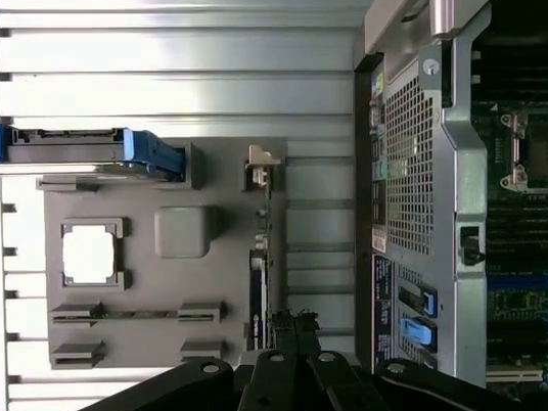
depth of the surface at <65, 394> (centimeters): 36.8
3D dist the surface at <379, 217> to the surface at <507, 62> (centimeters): 18.0
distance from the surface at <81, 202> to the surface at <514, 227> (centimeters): 38.8
